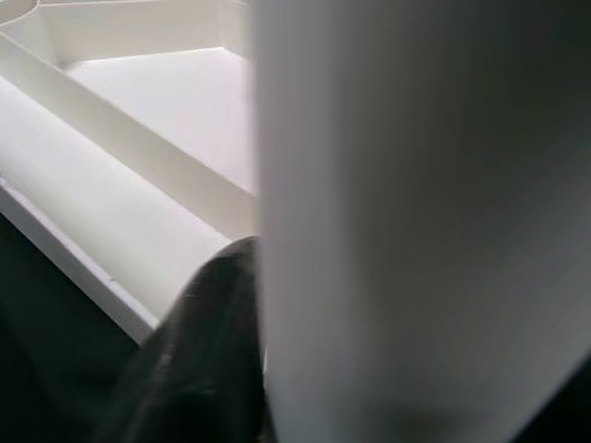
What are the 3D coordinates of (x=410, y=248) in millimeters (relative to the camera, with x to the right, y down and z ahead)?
(15, 3, 61)

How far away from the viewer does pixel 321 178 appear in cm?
6.7

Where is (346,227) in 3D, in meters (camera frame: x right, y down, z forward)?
(0.007, 0.001, 0.065)

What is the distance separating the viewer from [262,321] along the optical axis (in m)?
0.068

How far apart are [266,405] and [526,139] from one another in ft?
0.164

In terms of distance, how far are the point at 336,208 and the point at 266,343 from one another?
0.022m

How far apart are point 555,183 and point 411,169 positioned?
1.7 cm

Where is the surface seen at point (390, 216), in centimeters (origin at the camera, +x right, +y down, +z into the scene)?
(1.2, -0.1, 6.1)

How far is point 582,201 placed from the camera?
58 millimetres

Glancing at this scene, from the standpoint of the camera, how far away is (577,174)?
5.5cm

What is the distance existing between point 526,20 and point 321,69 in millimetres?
25

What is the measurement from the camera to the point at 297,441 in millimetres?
68

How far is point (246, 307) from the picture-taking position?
68 millimetres

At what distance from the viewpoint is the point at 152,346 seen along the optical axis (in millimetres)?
65

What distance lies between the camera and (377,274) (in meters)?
0.064

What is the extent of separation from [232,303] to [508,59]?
0.046m

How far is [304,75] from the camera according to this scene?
0.066 metres
